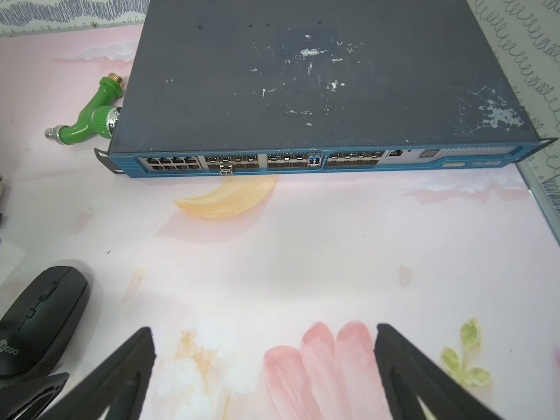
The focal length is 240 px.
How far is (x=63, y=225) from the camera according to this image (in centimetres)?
25.1

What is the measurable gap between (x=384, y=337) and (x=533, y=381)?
0.240 m

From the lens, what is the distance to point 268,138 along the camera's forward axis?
25.0 cm

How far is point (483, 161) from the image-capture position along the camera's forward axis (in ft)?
0.934

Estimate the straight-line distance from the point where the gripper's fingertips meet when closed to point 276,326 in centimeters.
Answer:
14.2

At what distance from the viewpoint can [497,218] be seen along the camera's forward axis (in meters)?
0.275

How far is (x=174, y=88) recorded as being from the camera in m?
0.269

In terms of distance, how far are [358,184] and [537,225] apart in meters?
0.189

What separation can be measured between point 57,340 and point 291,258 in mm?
223

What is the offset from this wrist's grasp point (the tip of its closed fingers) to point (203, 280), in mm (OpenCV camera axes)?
(-73, 18, 142)

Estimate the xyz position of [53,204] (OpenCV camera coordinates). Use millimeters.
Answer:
(-270, -6, 260)

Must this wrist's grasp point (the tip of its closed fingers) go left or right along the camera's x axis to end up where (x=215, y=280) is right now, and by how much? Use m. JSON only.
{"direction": "left", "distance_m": 0.060}

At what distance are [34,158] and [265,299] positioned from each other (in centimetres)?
34.1

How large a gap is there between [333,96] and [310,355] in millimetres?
252

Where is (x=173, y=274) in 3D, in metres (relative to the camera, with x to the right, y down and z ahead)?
(-0.112, 0.062, 0.239)

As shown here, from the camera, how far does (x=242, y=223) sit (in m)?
0.261

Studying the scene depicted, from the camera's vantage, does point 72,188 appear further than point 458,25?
No

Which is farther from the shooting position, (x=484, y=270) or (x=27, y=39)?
(x=27, y=39)

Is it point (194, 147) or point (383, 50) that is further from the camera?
point (383, 50)

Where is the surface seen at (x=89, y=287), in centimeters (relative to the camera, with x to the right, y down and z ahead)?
(-19.3, 7.3, 22.5)

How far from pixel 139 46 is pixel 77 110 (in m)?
0.125

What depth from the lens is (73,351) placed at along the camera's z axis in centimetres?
21.2

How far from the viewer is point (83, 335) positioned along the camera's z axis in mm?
217

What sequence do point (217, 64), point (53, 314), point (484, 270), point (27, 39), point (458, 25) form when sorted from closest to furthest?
point (53, 314), point (484, 270), point (217, 64), point (458, 25), point (27, 39)

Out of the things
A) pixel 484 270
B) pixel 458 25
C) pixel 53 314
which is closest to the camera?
pixel 53 314

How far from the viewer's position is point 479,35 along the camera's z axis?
1.019 feet

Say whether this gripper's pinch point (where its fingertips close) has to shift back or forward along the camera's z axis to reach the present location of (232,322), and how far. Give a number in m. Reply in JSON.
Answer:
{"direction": "forward", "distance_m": 0.130}
